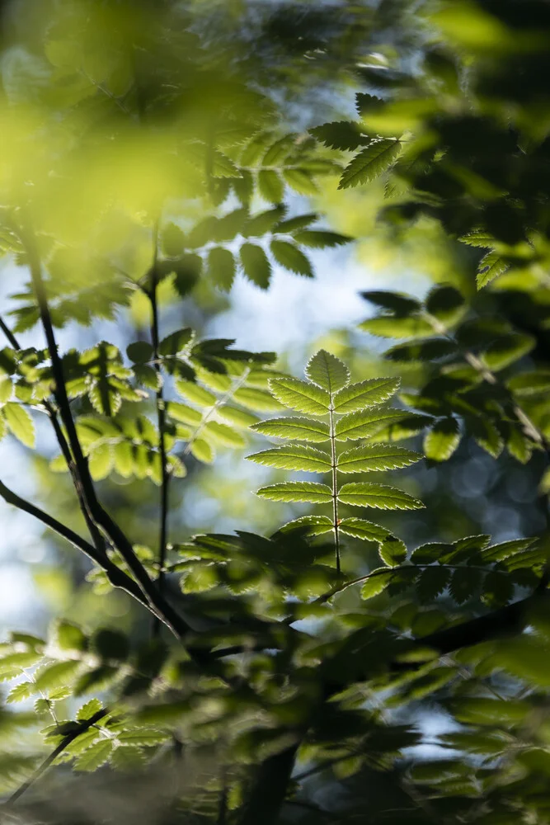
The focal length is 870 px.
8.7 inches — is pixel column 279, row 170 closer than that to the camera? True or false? false
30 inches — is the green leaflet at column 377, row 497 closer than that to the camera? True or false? true
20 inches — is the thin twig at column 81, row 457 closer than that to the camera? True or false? true
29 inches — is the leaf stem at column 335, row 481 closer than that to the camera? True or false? true
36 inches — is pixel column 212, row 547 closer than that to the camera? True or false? true
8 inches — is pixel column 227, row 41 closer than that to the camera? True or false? false
